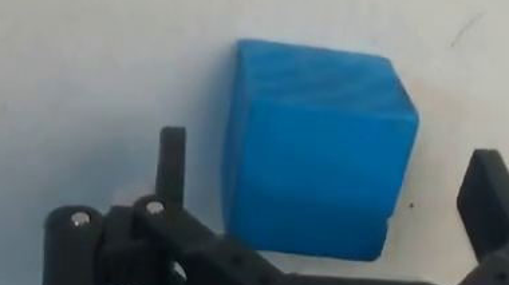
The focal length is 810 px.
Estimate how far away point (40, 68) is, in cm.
26.9
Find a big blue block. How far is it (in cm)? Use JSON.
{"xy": [323, 119], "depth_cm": 22.7}
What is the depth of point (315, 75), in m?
0.245
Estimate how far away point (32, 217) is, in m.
0.300
